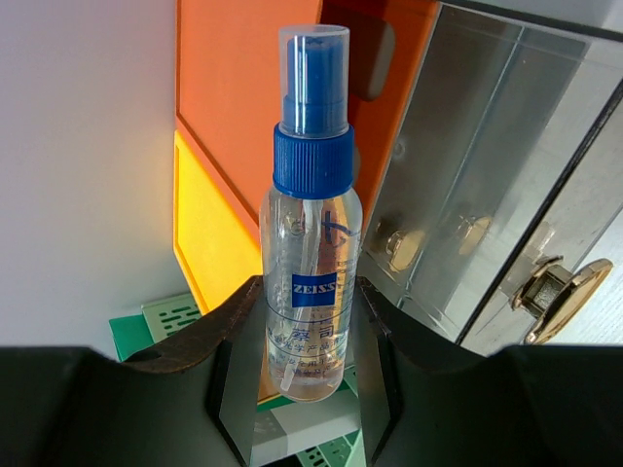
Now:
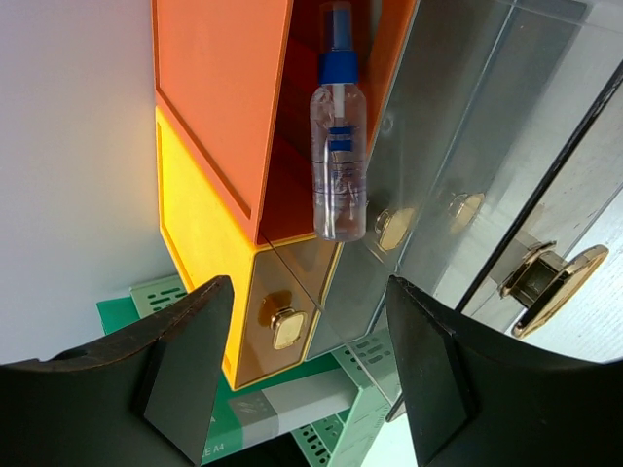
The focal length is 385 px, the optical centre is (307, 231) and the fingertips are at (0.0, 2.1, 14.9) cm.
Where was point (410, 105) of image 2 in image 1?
[421, 132]
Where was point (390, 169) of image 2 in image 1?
[402, 192]
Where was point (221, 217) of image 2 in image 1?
[238, 237]
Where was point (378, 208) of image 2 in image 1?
[390, 228]
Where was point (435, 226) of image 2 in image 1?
[445, 246]
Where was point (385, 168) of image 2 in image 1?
[397, 191]
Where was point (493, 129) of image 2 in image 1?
[499, 155]
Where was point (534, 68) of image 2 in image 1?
[538, 99]
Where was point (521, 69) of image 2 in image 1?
[525, 99]
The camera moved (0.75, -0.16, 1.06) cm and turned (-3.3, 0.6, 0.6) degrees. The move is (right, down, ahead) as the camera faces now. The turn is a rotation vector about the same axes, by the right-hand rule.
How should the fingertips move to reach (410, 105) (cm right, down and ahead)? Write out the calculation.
In image 1: (421, 132)
Lens distortion: small
Without the rotation = (421, 132) rotated by (3.3, -0.6, -0.6) degrees = (417, 107)
Disparity in x = 417 - 410 = 7 px, too small to triangulate
Estimated depth ≈ 22.8 cm
Right of the camera = (x - centre x) * depth / focal length = (410 - 307) * 22.8 / 385 = 6.1 cm
Down from the camera = (y - centre y) * depth / focal length = (105 - 231) * 22.8 / 385 = -7.5 cm
Offset = (right, down, depth) - fingertips = (6.1, -7.5, 22.8) - (0.0, 2.1, 14.9) = (6.1, -9.6, 7.9) cm
Between the fingers? no
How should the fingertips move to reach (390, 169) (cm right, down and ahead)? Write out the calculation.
In image 1: (402, 192)
Lens distortion: small
Without the rotation = (402, 192) rotated by (3.3, -0.6, -0.6) degrees = (398, 169)
Disparity in x = 398 - 390 = 8 px, too small to triangulate
Estimated depth ≈ 25.4 cm
Right of the camera = (x - centre x) * depth / focal length = (390 - 307) * 25.4 / 385 = 5.5 cm
Down from the camera = (y - centre y) * depth / focal length = (169 - 231) * 25.4 / 385 = -4.1 cm
Offset = (right, down, depth) - fingertips = (5.5, -4.1, 25.4) - (0.0, 2.1, 14.9) = (5.5, -6.2, 10.5) cm
Between the fingers? no
